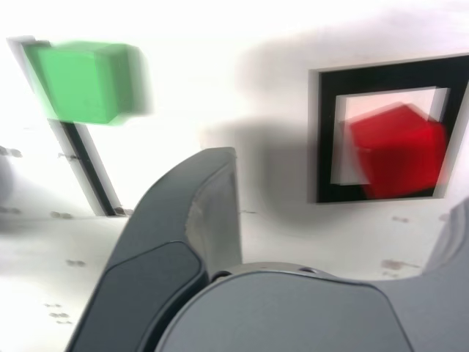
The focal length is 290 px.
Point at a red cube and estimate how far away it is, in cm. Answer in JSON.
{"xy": [399, 150], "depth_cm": 16.3}
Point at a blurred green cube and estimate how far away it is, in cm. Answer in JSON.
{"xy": [87, 80], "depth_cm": 15.5}
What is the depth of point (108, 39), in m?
0.182
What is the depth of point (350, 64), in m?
0.177
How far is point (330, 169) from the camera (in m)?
0.218
